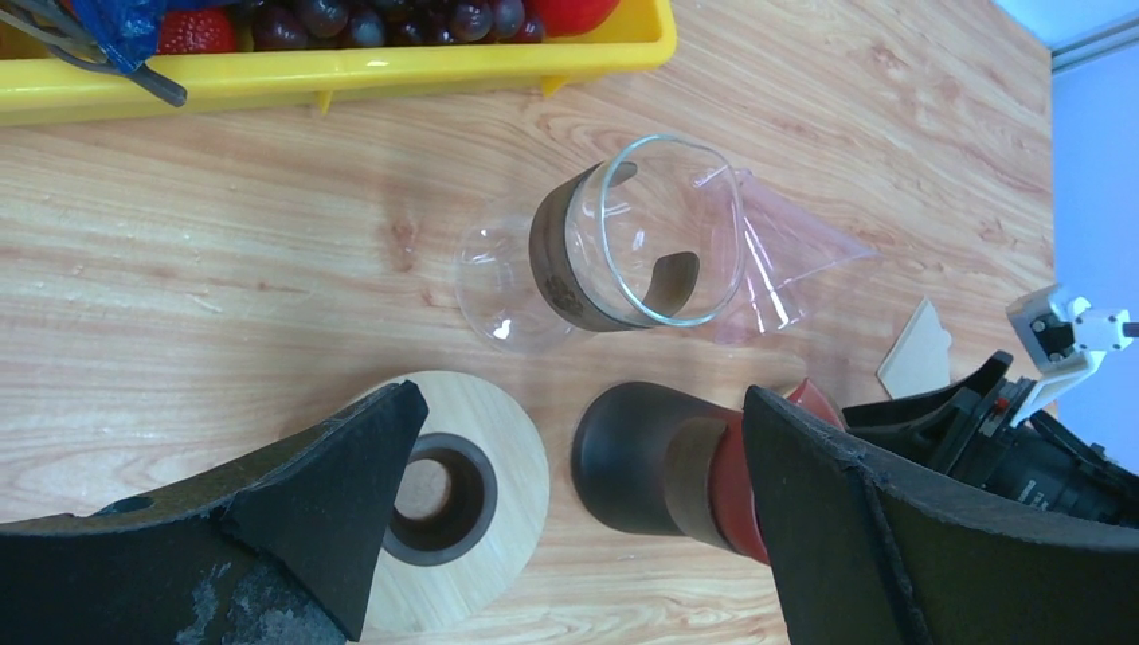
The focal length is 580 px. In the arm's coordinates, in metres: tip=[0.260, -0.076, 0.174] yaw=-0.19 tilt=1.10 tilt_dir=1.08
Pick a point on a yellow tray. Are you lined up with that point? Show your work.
Yellow tray: at (53, 93)
Where the gripper would land if lowered vertically: (409, 397)
Offset right in the image: about -0.133 m
Offset up in the image: about 0.094 m
Image right, in the arm's axes = (cos(yaw), sin(yaw)) = (cos(-0.19), sin(-0.19)) = (0.982, -0.189)
Image up, in the arm's axes = (-sin(yaw), cos(yaw)) = (0.189, 0.982)
Move = offset right * image right + offset up * image up = -0.133 * (0.982, -0.189) + 0.094 * (0.189, 0.982) = (-0.113, 0.117) m
Goal = tip + move = (0.260, -0.076) + (-0.113, 0.117) = (0.147, 0.041) m
Length of the move = sqrt((-0.113)^2 + 0.117^2) = 0.163 m
Lined up (within 0.02 m)? 0.163 >= 0.02, so no
